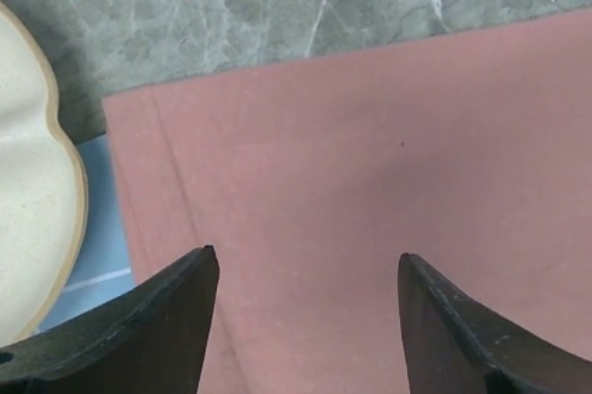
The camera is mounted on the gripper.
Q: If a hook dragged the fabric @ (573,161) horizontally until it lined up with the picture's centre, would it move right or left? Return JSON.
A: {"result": "left"}
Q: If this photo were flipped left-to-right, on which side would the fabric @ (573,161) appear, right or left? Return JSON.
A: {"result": "left"}
